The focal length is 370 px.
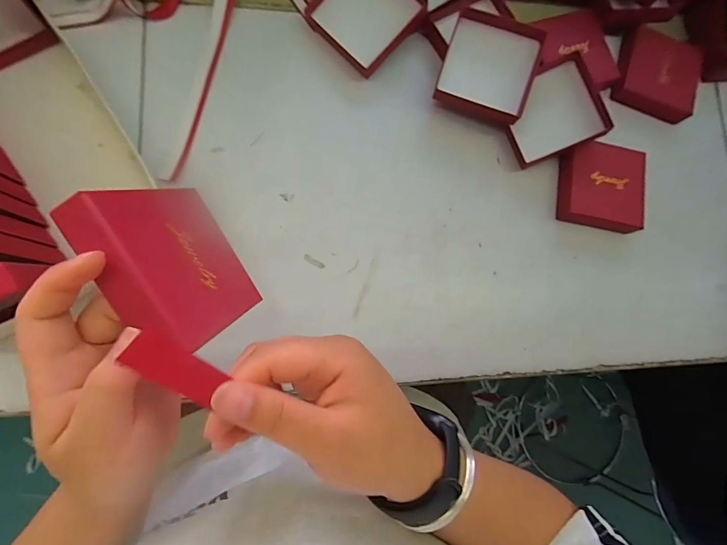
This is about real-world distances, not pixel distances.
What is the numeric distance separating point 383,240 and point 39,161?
323mm

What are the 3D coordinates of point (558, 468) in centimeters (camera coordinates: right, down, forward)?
(60.0, 60.4, 113.4)

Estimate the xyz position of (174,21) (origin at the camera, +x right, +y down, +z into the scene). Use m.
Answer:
(-0.193, -0.256, 0.376)

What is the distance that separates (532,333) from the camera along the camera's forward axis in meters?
0.389

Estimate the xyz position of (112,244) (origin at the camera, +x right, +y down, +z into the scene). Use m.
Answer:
(-0.114, -0.013, 0.167)

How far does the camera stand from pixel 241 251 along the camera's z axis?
0.346 metres

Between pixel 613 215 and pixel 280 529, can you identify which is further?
pixel 613 215

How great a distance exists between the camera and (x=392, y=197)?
0.381m

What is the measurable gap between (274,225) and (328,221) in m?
0.053

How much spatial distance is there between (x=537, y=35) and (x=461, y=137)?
0.120 metres

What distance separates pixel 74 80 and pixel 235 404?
15.03 inches

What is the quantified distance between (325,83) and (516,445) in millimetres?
1178

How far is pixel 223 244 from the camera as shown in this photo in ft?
0.793

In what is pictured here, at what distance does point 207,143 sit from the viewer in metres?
0.359

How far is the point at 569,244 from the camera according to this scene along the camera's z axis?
0.401 metres

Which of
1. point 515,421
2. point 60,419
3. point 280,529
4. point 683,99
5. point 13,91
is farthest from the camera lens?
point 515,421

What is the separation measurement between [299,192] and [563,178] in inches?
11.25

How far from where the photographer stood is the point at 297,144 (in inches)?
14.82

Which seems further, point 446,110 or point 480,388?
point 480,388

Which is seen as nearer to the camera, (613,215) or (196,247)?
(196,247)

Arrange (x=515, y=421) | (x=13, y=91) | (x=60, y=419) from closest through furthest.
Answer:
(x=60, y=419), (x=13, y=91), (x=515, y=421)

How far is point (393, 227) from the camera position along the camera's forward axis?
14.88 inches

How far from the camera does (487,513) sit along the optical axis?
244 millimetres
